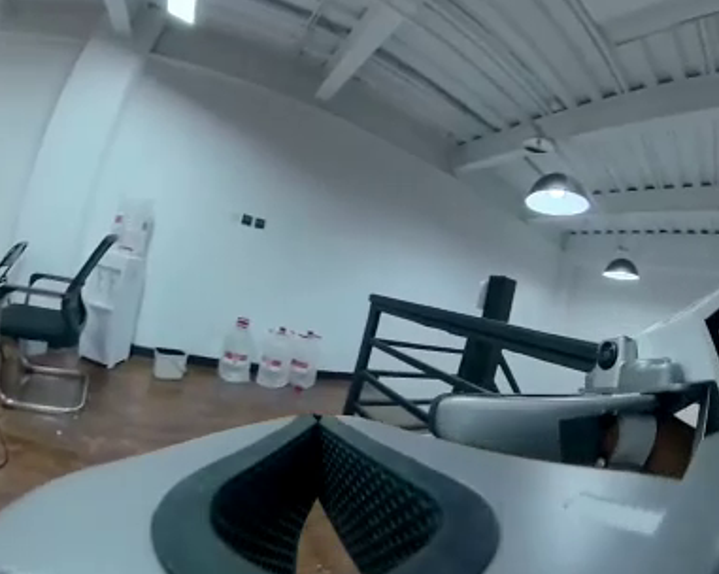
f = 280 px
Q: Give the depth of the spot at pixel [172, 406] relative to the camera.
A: Its depth is about 1.35 meters.
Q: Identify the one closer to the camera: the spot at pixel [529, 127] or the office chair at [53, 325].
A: The office chair at [53, 325] is closer.
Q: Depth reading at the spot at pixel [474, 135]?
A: Close to 2.73 meters.
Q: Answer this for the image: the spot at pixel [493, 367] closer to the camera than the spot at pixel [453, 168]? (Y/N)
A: Y
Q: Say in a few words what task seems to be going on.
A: No clear task; gripper is empty
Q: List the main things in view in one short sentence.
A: There are chairs, a water dispenser, a small bin, large water bottles, a dark railing, hanging lamps and a gripper.
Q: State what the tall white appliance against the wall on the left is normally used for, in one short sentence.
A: It is normally used for dispensing drinking water.
